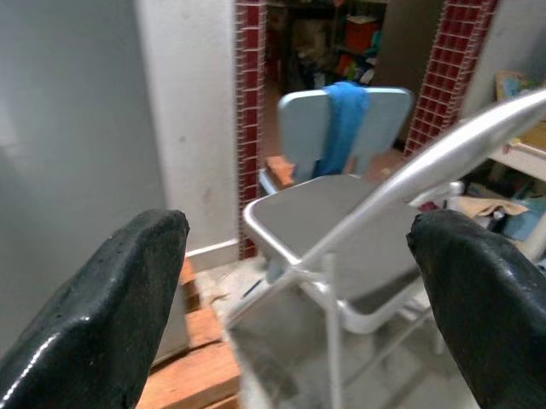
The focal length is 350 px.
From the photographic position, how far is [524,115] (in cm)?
44.4

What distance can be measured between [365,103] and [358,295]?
492mm

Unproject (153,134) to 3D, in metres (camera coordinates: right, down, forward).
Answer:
(-0.164, -0.092, 0.474)

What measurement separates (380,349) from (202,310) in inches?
20.67

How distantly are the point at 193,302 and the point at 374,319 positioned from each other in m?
0.51

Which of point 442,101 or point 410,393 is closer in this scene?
point 410,393

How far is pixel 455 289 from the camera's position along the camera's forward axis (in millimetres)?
79

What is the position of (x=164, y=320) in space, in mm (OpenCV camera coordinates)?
(-26, 29, 83)

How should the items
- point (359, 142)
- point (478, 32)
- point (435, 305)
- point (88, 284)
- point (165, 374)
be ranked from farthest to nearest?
1. point (478, 32)
2. point (359, 142)
3. point (165, 374)
4. point (435, 305)
5. point (88, 284)

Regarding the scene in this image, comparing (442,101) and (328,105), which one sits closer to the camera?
(328,105)

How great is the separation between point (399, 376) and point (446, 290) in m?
0.99

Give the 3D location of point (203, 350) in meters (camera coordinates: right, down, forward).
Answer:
(-0.155, 0.333, 0.763)

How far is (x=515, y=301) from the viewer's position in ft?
0.20

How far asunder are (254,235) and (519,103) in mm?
525

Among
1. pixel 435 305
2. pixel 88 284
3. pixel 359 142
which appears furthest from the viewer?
pixel 359 142

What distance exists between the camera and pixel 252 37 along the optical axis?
88.8 centimetres

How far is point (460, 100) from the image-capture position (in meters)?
1.41

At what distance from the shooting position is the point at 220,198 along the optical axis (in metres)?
1.09

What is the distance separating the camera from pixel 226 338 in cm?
100.5

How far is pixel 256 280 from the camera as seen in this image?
3.884 ft

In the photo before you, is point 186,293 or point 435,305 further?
point 186,293

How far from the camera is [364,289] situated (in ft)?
2.05

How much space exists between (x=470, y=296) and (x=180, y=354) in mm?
788
